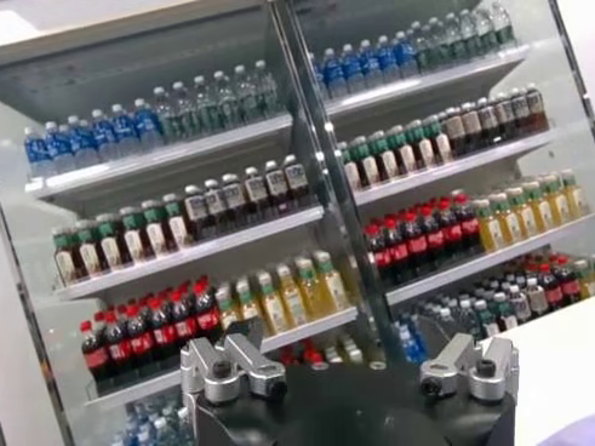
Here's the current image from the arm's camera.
point (125, 324) camera range:
128 centimeters
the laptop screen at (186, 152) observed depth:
no laptop screen in view
the shelves at (309, 330) depth (from camera):
129 centimeters
est. distance point (319, 116) to point (119, 307):
93 centimeters
